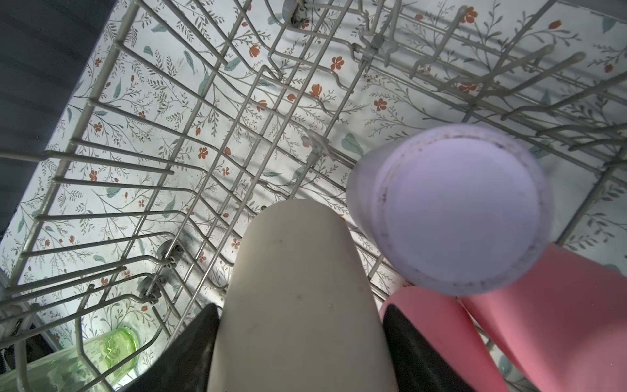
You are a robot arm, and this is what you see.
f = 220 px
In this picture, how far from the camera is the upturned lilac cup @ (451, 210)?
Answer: 8 cm
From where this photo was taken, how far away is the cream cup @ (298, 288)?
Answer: 8 cm
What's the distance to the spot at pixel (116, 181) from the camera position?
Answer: 35 cm
